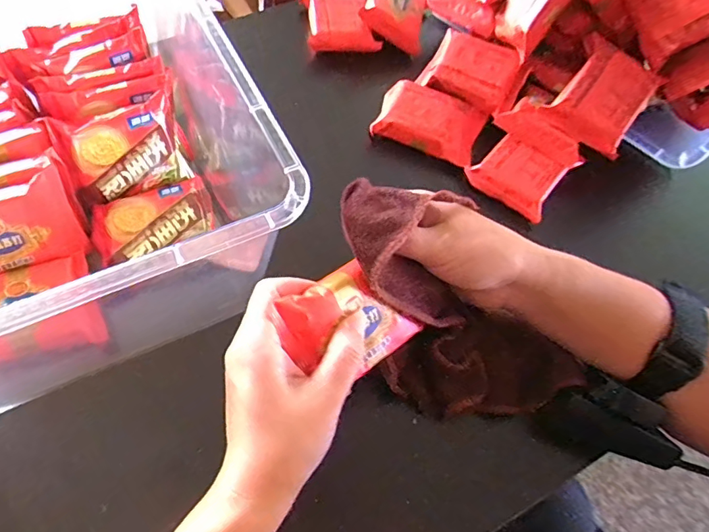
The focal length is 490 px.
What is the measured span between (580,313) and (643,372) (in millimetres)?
52

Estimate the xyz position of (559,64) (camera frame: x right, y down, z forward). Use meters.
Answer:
(0.184, -0.184, 0.476)

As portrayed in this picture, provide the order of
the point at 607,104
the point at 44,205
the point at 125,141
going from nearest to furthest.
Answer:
the point at 44,205
the point at 125,141
the point at 607,104

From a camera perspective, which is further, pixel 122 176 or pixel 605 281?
pixel 122 176

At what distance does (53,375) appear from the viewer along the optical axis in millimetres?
320

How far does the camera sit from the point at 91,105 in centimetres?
33.4

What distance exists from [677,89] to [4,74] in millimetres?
546

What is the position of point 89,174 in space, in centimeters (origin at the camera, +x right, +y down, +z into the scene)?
(-19.7, -6.8, 34.3)

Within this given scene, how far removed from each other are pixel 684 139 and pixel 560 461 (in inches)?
13.18

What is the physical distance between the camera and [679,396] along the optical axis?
1.048 ft

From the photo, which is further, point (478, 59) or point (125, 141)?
point (478, 59)

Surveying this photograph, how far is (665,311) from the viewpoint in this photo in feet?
1.048

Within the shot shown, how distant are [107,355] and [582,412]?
0.319 m

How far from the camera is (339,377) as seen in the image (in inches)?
10.19

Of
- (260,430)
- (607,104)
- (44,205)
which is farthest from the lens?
(607,104)

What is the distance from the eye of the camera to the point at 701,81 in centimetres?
43.4

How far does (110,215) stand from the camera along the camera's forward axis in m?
0.350

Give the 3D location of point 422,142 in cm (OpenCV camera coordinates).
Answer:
(5.6, -10.6, 43.5)

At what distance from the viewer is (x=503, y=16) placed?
0.477m

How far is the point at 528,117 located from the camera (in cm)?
43.8

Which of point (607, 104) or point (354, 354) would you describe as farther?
point (607, 104)

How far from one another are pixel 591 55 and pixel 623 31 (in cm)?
3.5

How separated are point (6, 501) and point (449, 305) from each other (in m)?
0.300
